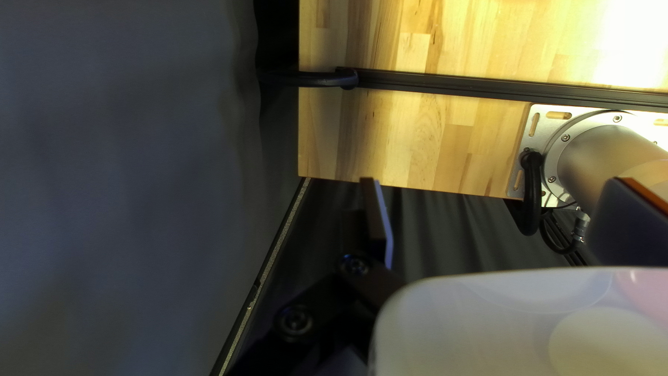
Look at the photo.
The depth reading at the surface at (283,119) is 73.2cm.
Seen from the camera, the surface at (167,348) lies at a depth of 43.7cm.
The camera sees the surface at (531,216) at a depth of 49.7cm.
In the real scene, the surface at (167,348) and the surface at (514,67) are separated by 51.6cm, point to point.
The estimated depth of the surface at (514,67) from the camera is 45.0cm.
